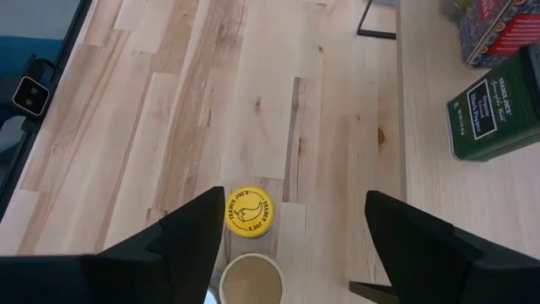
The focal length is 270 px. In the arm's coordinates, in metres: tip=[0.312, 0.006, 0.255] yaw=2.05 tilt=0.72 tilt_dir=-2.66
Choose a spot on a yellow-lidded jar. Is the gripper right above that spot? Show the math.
Yellow-lidded jar: at (249, 211)
Going straight down, the gripper lands at: (279, 239)
Offset right in the picture ≈ -0.032 m
Offset up in the picture ≈ 0.019 m
Picture right, in the arm's axes = (cos(yaw), sin(yaw)) = (cos(2.05), sin(2.05)) = (-0.461, 0.887)
Picture up, in the arm's axes = (-sin(yaw), cos(yaw)) = (-0.887, -0.461)
Move = offset right · picture right + offset up · picture up = -0.032 · (-0.461, 0.887) + 0.019 · (-0.887, -0.461) = (-0.002, -0.037) m
Target = tip + move = (0.312, 0.006) + (-0.002, -0.037) = (0.310, -0.031) m
Distance to move = √((-0.002)² + (-0.037)²) = 0.037 m
Lined up (within 0.02 m)? 0.037 ≥ 0.02, so no
